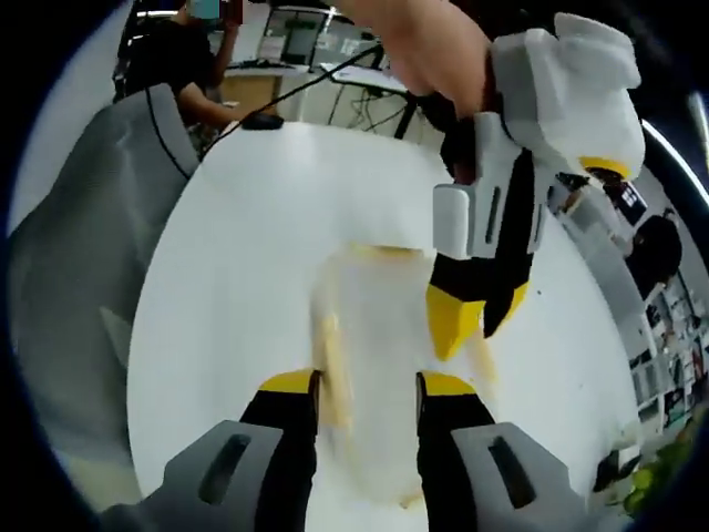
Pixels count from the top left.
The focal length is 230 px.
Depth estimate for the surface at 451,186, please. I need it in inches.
3.5 inches

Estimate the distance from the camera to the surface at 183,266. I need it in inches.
7.5 inches

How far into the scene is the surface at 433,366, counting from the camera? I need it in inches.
8.3 inches

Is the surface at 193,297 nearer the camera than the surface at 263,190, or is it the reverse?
The surface at 193,297

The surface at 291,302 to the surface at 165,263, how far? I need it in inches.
6.0 inches

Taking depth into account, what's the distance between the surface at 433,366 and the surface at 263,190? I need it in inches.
12.0 inches

